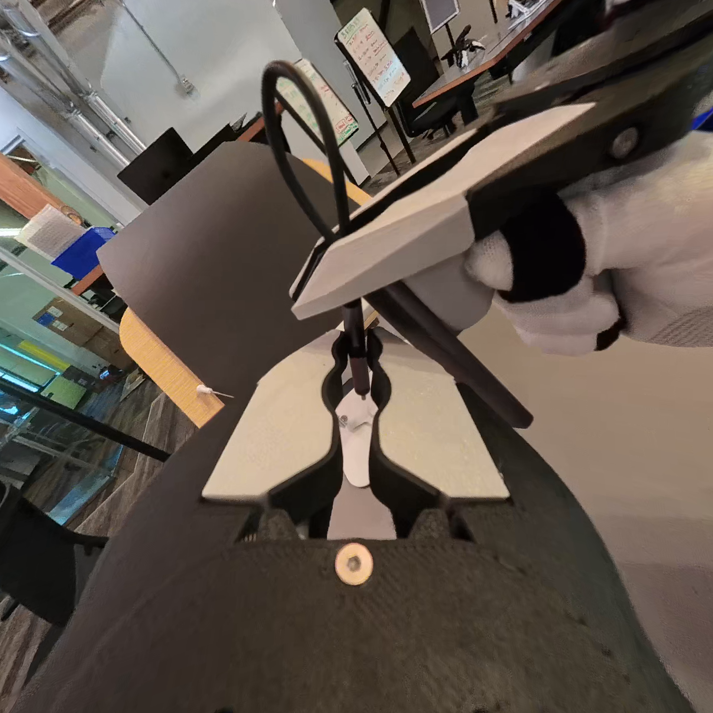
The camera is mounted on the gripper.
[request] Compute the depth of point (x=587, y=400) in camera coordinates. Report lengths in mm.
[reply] 306 millimetres
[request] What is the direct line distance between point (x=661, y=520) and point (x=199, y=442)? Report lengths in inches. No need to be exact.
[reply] 13 inches
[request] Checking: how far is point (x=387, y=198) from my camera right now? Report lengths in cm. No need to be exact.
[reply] 12 centimetres
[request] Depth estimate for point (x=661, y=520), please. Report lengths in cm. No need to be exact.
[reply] 23 centimetres
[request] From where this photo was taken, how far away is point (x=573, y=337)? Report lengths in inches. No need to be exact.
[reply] 5 inches
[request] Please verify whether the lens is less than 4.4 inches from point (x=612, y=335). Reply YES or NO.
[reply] NO
